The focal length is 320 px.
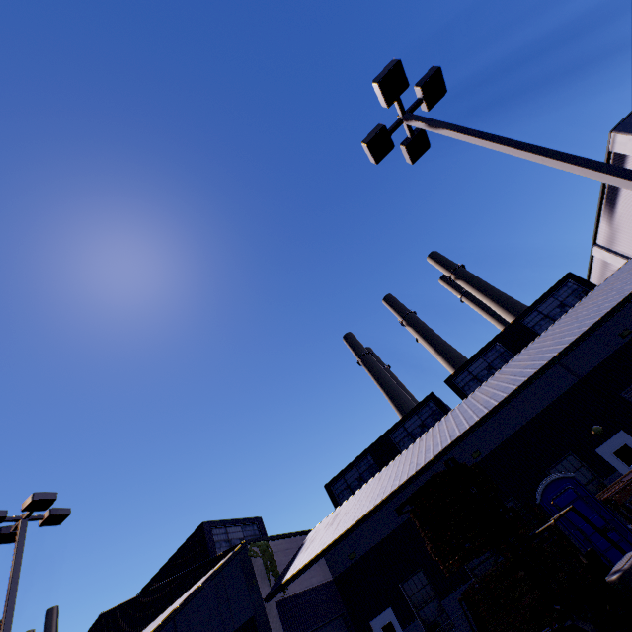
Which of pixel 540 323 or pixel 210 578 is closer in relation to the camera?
pixel 210 578

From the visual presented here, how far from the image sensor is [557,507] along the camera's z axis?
10492mm

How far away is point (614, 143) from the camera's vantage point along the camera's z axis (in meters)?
12.9

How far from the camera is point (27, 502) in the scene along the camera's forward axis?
994 cm

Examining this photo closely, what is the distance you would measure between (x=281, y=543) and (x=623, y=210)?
80.4 ft

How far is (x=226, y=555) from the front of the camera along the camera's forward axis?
16125 mm

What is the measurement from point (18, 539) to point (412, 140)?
1660 centimetres

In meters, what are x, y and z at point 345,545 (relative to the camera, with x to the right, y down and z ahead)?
(1.73, 13.67, 18.81)

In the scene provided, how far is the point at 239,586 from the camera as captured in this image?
15.1m

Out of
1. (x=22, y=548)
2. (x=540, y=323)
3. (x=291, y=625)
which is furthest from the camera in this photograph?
(x=540, y=323)

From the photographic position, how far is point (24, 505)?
9961 mm

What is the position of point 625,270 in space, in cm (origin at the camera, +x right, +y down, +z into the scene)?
(1502, -223, 1533)

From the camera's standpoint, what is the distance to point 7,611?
8586 mm

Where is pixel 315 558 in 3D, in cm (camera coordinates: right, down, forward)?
(-2, 1040, 1355)

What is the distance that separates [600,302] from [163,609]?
2627 centimetres

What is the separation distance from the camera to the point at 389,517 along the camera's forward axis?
18125 mm

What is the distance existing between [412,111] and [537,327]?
18.6m

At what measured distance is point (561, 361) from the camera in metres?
16.7

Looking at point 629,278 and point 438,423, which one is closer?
point 629,278

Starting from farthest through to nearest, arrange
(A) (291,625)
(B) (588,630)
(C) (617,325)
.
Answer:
1. (C) (617,325)
2. (A) (291,625)
3. (B) (588,630)

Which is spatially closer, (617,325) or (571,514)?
(571,514)

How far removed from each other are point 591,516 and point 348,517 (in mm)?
9415

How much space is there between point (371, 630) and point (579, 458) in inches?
536
